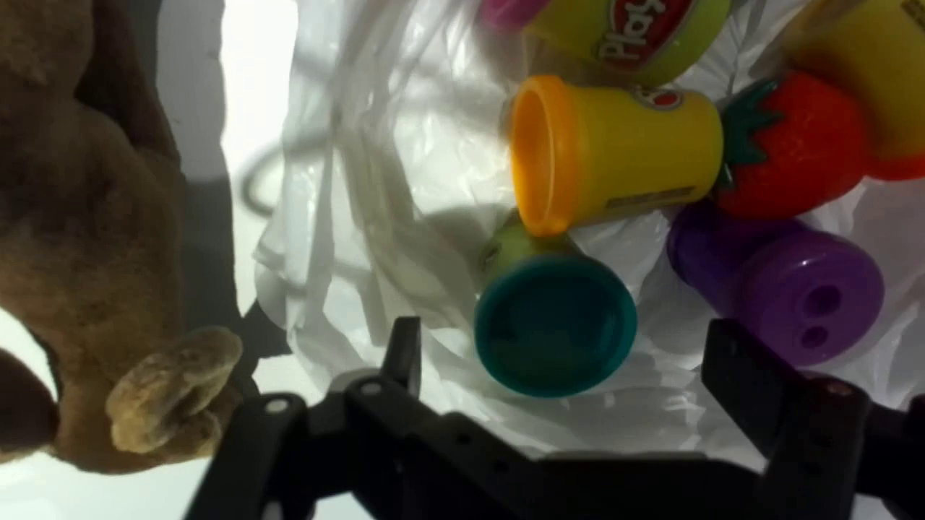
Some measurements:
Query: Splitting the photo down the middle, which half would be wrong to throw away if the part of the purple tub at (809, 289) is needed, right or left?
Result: right
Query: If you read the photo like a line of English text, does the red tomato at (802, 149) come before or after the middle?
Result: after
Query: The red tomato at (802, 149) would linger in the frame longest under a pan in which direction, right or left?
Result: right
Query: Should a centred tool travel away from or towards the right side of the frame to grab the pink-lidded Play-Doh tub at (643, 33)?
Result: towards
